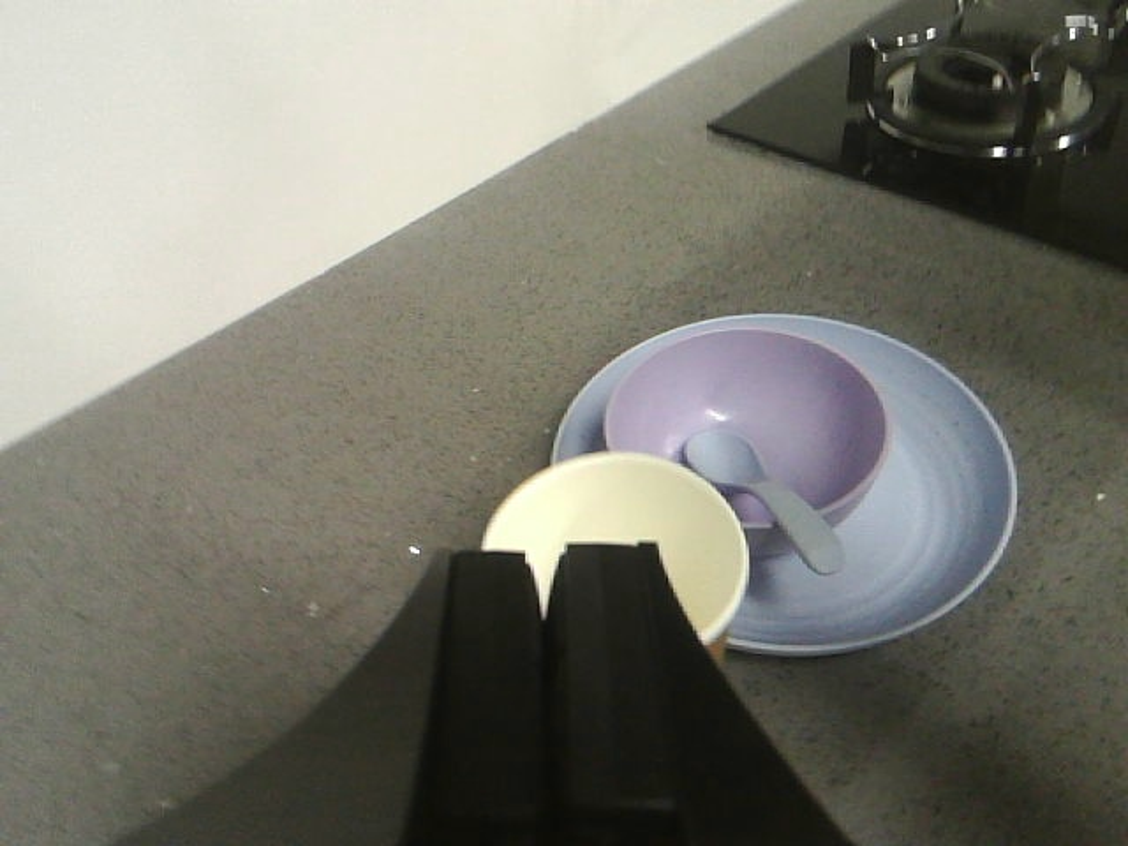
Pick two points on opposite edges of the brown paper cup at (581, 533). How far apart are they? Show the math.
True size ≈ 9.6 cm
Opposite edges: (491, 518), (748, 562)
Size in pixels = √((748 - 491)² + (562 - 518)²) = 261 px
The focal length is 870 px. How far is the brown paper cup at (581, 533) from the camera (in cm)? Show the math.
Depth = focal length · true size / size in pixels = 870 · 9.6 / 261 = 32.0 cm
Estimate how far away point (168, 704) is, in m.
0.426
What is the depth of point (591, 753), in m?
0.077
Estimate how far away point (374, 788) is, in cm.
6.9
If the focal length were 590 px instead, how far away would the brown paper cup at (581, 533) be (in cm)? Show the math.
Depth = focal length · true size / size in pixels = 590 · 9.6 / 261 = 21.7 cm
